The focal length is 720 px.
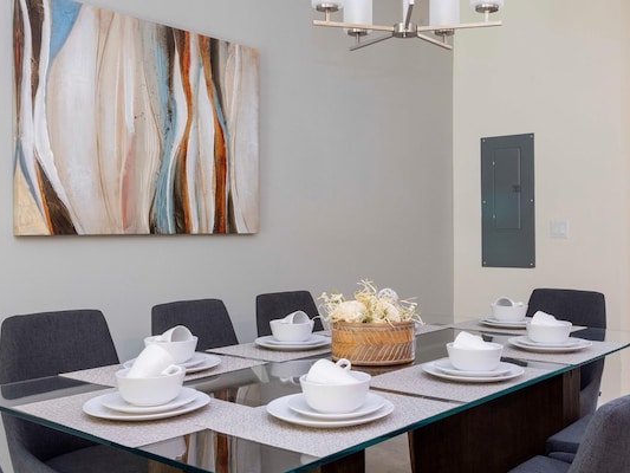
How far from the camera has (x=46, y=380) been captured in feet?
6.61

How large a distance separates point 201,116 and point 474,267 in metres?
2.29

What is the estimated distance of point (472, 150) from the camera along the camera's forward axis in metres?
4.80

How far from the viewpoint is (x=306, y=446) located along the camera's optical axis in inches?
53.4

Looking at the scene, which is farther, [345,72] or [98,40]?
[345,72]

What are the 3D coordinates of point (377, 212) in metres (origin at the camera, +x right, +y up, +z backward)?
(0.38, 0.15, -4.36)

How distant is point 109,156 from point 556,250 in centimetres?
274

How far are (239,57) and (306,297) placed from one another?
121 centimetres

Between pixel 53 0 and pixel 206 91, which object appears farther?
pixel 206 91

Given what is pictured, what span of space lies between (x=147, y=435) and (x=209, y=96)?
2201mm

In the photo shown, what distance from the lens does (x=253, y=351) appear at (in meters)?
2.41

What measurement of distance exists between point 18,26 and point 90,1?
0.35m

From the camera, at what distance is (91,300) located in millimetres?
3003

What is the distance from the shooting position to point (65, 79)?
9.38ft

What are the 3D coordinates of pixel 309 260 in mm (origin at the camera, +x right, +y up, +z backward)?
(-32, -132, -3955)

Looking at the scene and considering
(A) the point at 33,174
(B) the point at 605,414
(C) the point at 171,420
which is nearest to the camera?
(B) the point at 605,414

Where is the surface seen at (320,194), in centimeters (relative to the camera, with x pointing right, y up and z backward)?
(3, 23, -401)

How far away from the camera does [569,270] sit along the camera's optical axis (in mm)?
4339

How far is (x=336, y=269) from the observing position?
411 centimetres

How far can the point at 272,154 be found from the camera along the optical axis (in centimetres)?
375

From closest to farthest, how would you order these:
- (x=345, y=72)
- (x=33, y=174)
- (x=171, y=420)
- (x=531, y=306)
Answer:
(x=171, y=420)
(x=33, y=174)
(x=531, y=306)
(x=345, y=72)

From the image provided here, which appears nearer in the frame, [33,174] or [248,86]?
[33,174]

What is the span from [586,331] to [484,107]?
2.29 m
